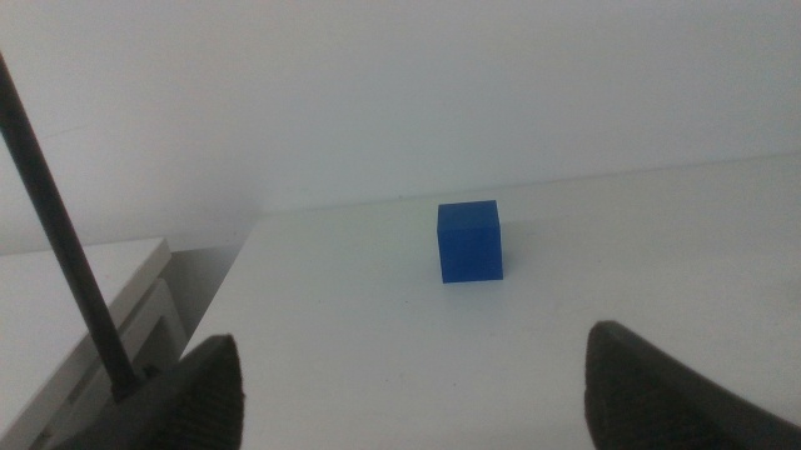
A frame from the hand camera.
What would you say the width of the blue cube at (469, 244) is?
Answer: 5.0 centimetres
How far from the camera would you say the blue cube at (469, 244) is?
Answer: 45.7 centimetres
